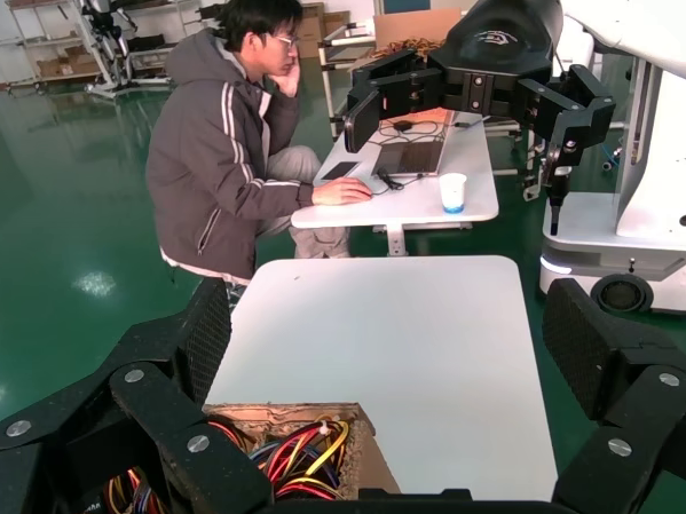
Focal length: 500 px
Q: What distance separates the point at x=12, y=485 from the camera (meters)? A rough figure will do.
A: approximately 0.08 meters
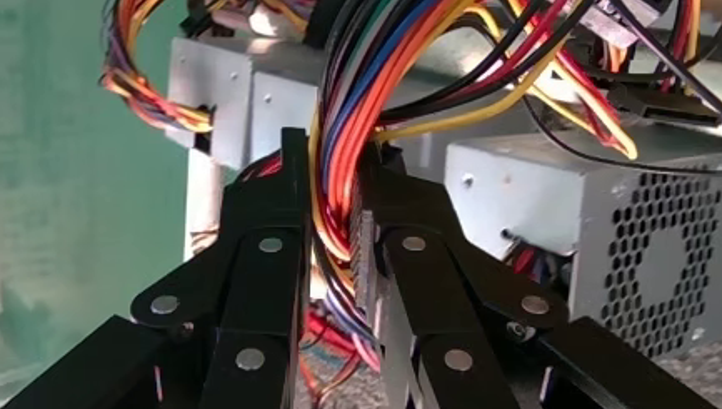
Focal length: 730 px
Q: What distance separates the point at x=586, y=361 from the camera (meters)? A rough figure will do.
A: approximately 0.11 meters
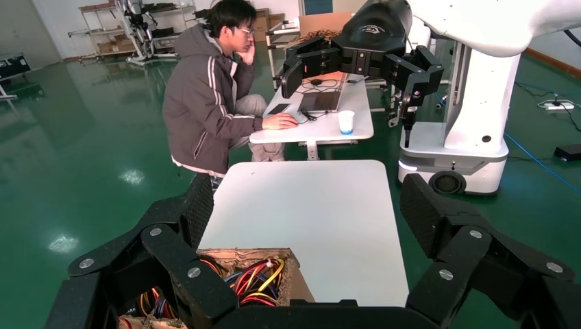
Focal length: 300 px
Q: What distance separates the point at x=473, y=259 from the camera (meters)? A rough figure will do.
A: approximately 0.09 meters
